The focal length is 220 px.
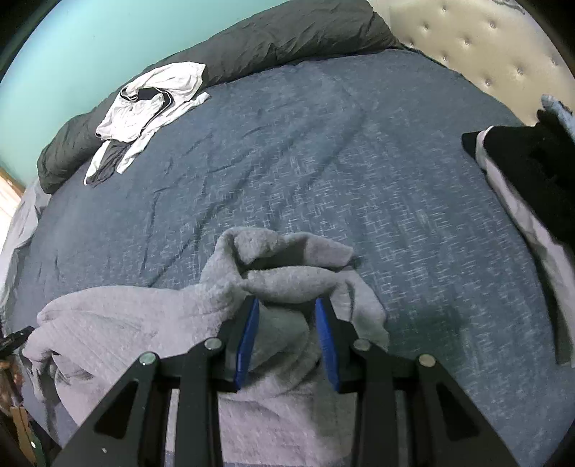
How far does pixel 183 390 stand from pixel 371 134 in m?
0.391

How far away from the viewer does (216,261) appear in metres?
0.139

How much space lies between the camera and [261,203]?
0.296m

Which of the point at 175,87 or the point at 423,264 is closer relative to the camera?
the point at 423,264

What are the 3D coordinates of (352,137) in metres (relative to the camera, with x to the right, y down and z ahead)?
(0.107, -0.180, 0.321)

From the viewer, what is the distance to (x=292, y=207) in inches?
11.03

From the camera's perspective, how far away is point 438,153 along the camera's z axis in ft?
0.868

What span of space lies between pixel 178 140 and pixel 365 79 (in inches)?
19.85

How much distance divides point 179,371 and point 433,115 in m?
0.510

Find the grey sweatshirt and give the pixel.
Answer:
[280,280]

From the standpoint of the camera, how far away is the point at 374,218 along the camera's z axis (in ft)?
0.800

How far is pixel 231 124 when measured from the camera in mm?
432

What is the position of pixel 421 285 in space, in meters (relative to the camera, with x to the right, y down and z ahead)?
(0.135, 0.038, 0.192)

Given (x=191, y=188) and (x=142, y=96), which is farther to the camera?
(x=142, y=96)

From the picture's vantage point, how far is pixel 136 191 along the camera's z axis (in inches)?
15.79

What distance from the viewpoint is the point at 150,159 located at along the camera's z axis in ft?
1.504

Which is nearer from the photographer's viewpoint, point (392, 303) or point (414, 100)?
point (392, 303)

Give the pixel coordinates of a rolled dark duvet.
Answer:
(287, 32)

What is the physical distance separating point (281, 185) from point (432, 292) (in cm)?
23.4
